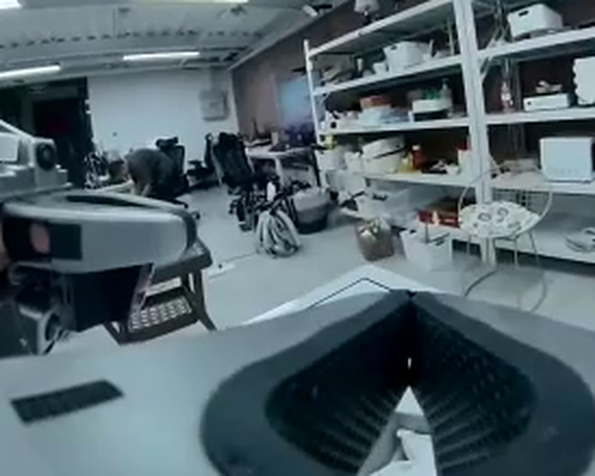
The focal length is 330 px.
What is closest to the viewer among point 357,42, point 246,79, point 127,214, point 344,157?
point 127,214

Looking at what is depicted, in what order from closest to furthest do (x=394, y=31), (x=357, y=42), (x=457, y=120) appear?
(x=457, y=120) → (x=394, y=31) → (x=357, y=42)

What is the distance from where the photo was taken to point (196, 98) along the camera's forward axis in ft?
22.303

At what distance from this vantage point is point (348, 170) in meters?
3.149

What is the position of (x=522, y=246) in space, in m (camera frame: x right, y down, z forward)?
(1.441, 0.135, 1.865)

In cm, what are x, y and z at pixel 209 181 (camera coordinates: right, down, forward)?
(-197.1, -118.1, 755.9)

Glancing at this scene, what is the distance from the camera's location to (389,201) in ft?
8.709

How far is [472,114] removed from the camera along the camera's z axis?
1710 mm

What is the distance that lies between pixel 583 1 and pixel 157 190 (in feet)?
15.033

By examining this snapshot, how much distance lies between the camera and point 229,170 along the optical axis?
5140 mm

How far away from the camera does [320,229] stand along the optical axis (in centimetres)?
360.7

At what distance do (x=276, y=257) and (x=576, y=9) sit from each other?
3.189 meters

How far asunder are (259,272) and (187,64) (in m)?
5.358

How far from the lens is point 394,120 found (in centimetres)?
250.0

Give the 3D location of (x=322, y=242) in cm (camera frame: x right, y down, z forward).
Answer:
(23.4, 4.5, 326.9)

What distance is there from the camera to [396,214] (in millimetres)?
2691

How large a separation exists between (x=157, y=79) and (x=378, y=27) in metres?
5.672

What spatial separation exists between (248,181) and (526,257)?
3959 mm

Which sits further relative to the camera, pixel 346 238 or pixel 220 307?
pixel 346 238

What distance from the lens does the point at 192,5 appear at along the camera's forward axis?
3831 mm

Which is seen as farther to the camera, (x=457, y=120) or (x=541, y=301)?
(x=457, y=120)

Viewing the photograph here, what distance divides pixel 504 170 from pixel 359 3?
6.212 ft

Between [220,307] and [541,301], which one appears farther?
[220,307]
